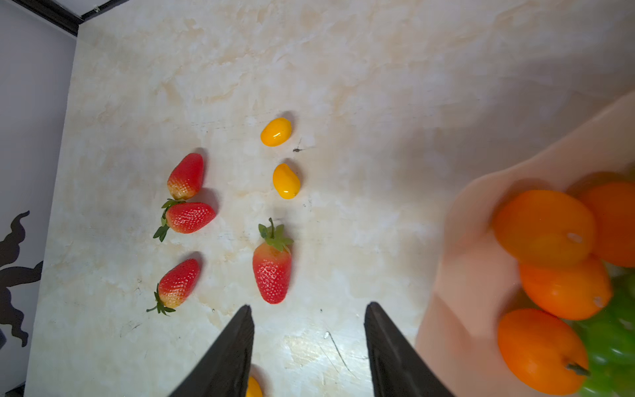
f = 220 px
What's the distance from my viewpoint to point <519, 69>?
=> It's about 18.8 centimetres away.
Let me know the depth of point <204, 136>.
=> Roughly 31.3 centimetres.
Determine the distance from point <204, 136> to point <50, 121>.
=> roughly 43.8 centimetres
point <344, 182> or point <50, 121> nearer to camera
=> Pretty sure it's point <344, 182>.
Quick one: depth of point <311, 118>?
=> Approximately 25.4 centimetres.
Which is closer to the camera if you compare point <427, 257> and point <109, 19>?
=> Point <427, 257> is closer.
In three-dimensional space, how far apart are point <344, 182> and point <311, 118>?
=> Somewhere around 8.1 centimetres.
